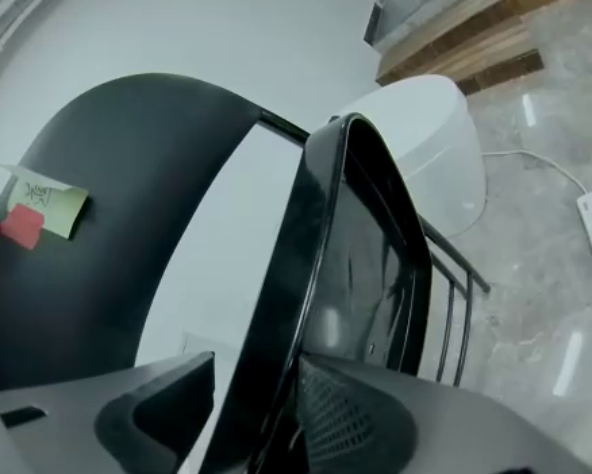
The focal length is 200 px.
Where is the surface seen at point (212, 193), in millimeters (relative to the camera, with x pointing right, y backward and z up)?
(-381, -893, 209)

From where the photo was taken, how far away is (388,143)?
528mm

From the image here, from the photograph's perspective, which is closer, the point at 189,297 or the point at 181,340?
the point at 181,340

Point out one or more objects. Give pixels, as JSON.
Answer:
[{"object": "backrest", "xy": [115, 223]}]

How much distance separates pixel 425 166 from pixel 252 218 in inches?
28.85

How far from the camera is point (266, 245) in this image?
1.01m

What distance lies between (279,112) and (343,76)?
0.61 meters

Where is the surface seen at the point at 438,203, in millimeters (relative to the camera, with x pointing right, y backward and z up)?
(430, -579, 104)

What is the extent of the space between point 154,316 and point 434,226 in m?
1.24

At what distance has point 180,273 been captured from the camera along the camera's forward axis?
2.737ft

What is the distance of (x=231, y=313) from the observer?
0.94 meters

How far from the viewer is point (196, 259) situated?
2.840 feet

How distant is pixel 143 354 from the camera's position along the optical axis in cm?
75.0

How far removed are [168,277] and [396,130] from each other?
102.6 cm

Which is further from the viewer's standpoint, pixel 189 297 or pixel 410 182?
pixel 189 297

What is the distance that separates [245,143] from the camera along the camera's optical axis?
3.126ft

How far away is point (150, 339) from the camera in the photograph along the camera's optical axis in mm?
767
